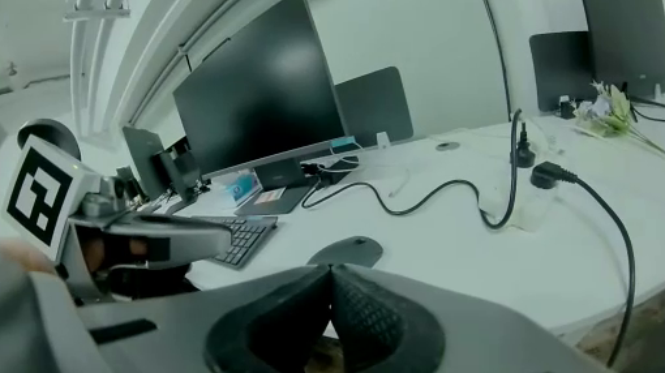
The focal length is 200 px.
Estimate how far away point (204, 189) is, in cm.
101.0
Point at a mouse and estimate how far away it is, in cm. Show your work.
Position in the image: (347, 251)
Opposite edges: (321, 249), (383, 252)
Apparent size = sqrt((383 - 321)^2 + (252 - 249)^2) = 62 px
Actual size: about 8.6 cm
Depth = focal length * actual size / apparent size = 200 * 8.6 / 62 = 27.7 cm
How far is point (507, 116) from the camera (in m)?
0.661
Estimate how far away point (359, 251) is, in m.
0.248
